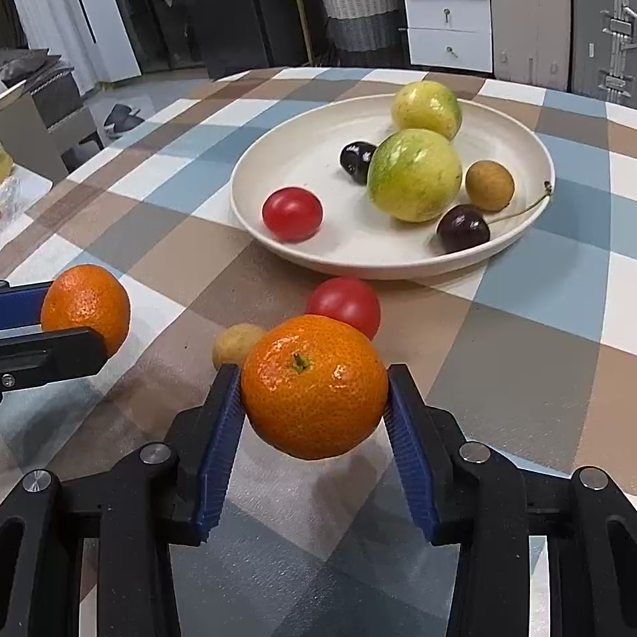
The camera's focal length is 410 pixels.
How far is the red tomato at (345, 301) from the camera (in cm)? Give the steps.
True size ≈ 2.8 cm
Opposite edges: (315, 289), (380, 315)
Size in pixels = √((380 - 315)² + (315 - 289)²) = 70 px
Depth = focal length × true size / size in pixels = 410 × 2.8 / 70 = 16.4 cm
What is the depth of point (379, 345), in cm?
17.3
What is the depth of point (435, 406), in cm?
14.8
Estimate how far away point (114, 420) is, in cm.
16.8
